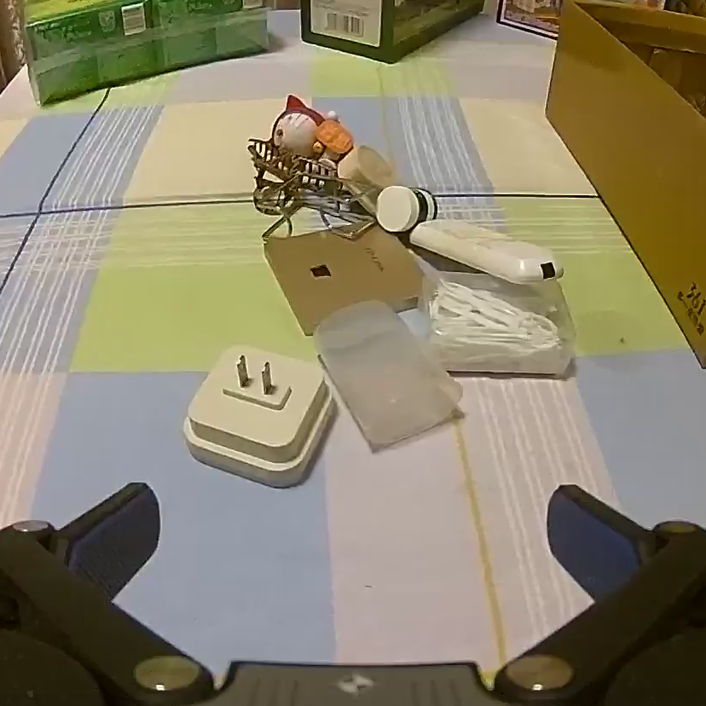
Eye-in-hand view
How far from the camera would you say the green pack at (103, 22) is, in centimeters? approximately 55.2 cm
How wide is the white plug adapter, so I know how far to open the claw, in centimeters? approximately 6.5 cm
